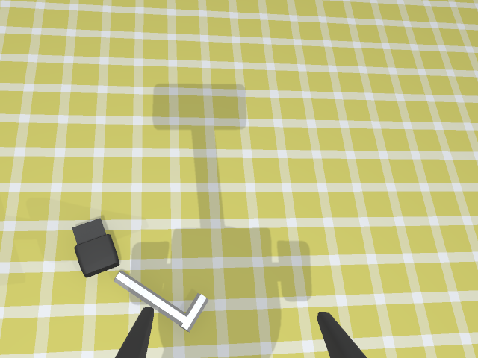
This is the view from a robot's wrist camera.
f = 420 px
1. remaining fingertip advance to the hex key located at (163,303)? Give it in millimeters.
85
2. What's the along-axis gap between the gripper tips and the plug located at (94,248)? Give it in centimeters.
9.7
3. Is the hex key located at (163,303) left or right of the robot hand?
left
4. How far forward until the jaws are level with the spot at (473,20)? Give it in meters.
0.298
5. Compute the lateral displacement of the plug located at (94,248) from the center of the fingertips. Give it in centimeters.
left 9.0
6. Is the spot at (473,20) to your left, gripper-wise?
Nope.
